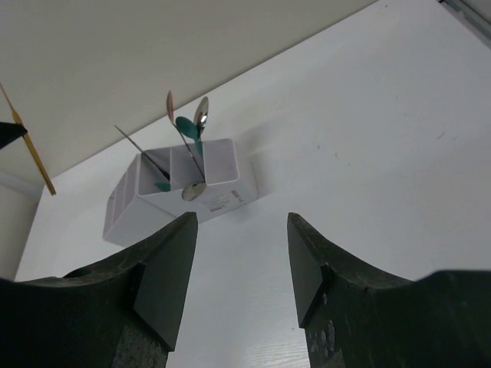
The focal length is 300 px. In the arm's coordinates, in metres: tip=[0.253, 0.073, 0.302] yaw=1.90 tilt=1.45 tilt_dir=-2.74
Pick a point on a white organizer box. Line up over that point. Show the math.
White organizer box: at (139, 210)
Where the gripper would land: (361, 309)
Gap right in the image ≈ -0.299 m
Gap up in the image ≈ 0.153 m
Image right, in the arm's axes = (cos(yaw), sin(yaw)) = (cos(1.90), sin(1.90)) = (-0.323, 0.946)
Image up, in the arm's axes = (-sin(yaw), cos(yaw)) = (-0.946, -0.323)
Move = gap right · image right + gap up · image up = -0.299 · (-0.323, 0.946) + 0.153 · (-0.946, -0.323) = (-0.048, -0.332) m
New position = tip + move = (0.253, 0.073) + (-0.048, -0.332) = (0.205, -0.259) m
Distance to move = √((-0.048)² + (-0.332)²) = 0.335 m
Lined up to begin with (within 0.02 m)? 0.335 ≥ 0.02, so no
